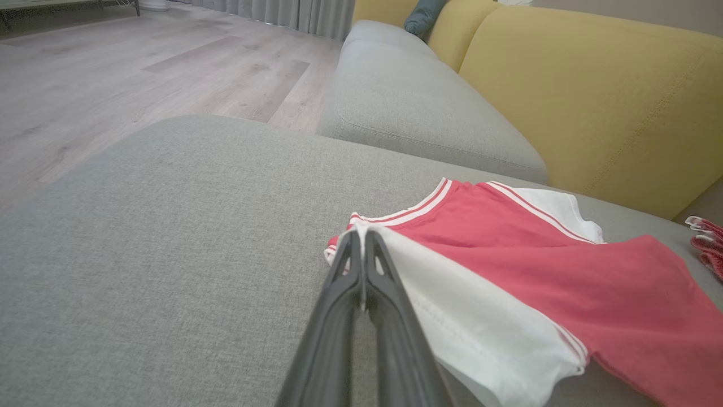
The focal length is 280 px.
[INFO] pixel [264, 373] depth (inches): 6.3
[INFO] pixel [419, 68]/pixel [168, 31] farther from lens: pixel [168, 31]
[INFO] real distance pixel [544, 286] to pixel [264, 373] (inches): 8.3
[INFO] pixel [90, 211] depth (inches): 8.7
[INFO] direct distance pixel [419, 68]–pixel [129, 226] (inches): 41.6
[INFO] larger camera distance pixel [129, 226] or pixel [68, 141]: pixel [68, 141]
